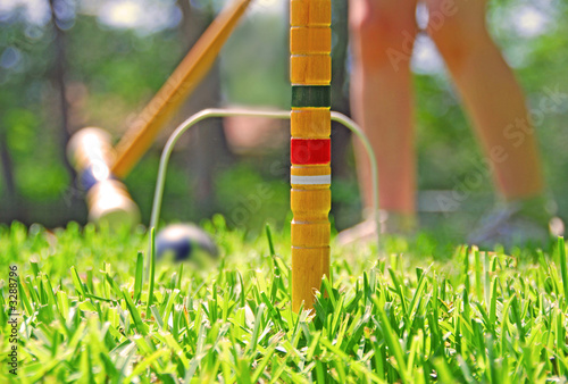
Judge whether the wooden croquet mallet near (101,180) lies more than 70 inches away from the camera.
no
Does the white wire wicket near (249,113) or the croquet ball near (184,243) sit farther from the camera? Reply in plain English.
The croquet ball, it's more distant.
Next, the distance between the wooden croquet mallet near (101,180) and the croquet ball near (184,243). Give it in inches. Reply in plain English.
About 10.0 inches apart.
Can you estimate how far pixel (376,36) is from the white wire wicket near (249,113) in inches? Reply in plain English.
It's about 17.1 inches.
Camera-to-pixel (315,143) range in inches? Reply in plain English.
I'd say 30.1 inches.
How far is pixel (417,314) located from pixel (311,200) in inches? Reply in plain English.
Around 4.9 inches, point to point.
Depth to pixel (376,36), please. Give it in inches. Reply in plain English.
Estimated at 50.1 inches.
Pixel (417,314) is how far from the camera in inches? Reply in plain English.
30.5 inches or so.
